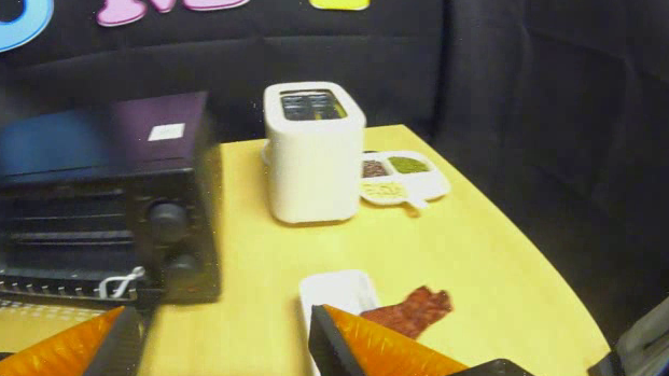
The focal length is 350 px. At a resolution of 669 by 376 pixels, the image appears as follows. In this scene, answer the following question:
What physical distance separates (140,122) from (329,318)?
33.1cm

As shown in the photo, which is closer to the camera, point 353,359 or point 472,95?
point 353,359

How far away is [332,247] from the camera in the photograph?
0.461m

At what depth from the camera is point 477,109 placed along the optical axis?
0.999 m

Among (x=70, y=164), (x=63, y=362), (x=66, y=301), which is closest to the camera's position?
(x=63, y=362)

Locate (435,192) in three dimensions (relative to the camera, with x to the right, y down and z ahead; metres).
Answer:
(0.167, 0.009, 0.560)

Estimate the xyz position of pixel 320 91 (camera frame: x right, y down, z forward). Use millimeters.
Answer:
(-17, -178, 555)

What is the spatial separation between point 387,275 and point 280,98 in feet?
1.094

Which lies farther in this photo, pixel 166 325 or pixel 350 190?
pixel 350 190

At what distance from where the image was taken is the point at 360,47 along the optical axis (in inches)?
34.53

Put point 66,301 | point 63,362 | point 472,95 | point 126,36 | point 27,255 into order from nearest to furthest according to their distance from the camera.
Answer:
point 63,362 < point 66,301 < point 27,255 < point 126,36 < point 472,95

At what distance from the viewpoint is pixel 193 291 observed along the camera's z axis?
1.107ft

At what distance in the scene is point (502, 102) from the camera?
36.80 inches

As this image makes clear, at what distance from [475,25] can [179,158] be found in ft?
3.171

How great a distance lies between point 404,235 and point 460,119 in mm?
714

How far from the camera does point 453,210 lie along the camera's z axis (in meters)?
0.533

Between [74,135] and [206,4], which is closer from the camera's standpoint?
[74,135]

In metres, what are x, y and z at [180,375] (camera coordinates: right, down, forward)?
(-0.128, 0.209, 0.268)

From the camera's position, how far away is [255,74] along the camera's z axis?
2.655 ft

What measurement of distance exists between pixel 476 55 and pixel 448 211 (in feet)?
2.177

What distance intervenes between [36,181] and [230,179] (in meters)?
0.380

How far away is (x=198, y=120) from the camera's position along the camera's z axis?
0.351 m

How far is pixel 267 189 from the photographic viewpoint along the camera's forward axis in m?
0.579
